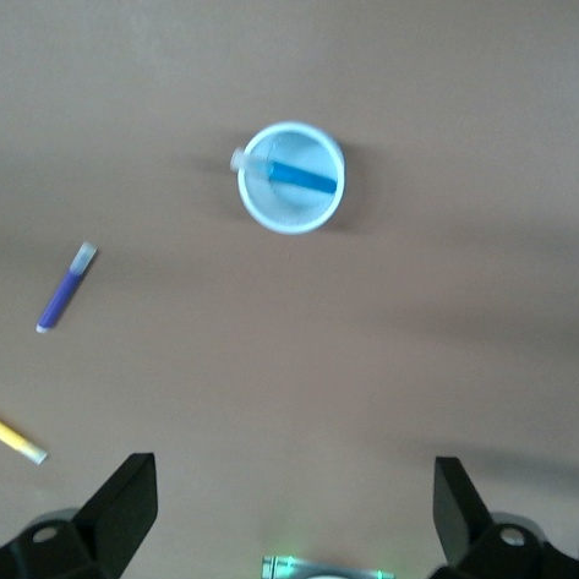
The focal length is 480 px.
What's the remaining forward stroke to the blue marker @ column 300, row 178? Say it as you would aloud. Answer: Twenty-eight centimetres.
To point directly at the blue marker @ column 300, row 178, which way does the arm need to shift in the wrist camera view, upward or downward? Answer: Up.
